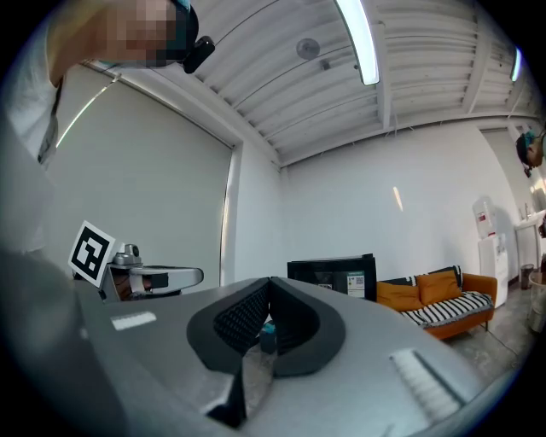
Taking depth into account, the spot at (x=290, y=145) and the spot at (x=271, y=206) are 1.2 m apart.
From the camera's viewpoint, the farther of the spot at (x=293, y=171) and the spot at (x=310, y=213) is the spot at (x=293, y=171).
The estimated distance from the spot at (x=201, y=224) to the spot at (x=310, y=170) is 1.9 m.
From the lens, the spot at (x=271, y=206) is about 2.0 m away.
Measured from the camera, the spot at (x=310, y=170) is 2.2 m away.
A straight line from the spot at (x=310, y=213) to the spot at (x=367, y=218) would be 0.8 m long.
